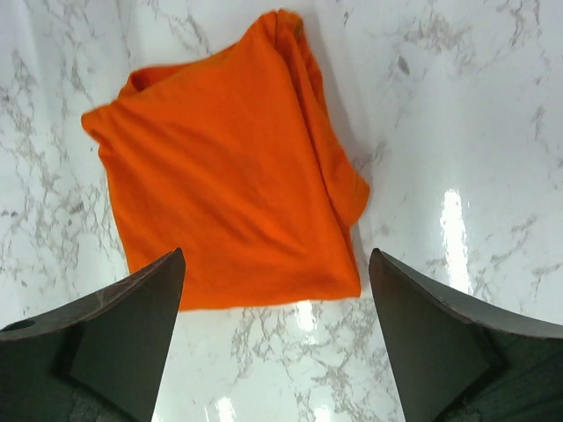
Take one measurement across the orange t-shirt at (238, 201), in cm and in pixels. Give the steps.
Real span ≈ 20.5 cm
Edge pixels: (183, 64), (279, 303)
Span in the image = √((279 − 183)² + (303 − 64)²) = 258 px
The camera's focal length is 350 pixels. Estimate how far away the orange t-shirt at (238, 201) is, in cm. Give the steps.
Distance = focal length × real span ÷ span in the image = 350 × 20.5 ÷ 258 = 27.8 cm
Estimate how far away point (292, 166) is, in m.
0.255
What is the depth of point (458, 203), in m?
0.243
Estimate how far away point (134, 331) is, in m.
0.099
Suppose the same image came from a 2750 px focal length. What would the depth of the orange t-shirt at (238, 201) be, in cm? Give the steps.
Distance = focal length × real span ÷ span in the image = 2750 × 20.5 ÷ 258 = 218.5 cm
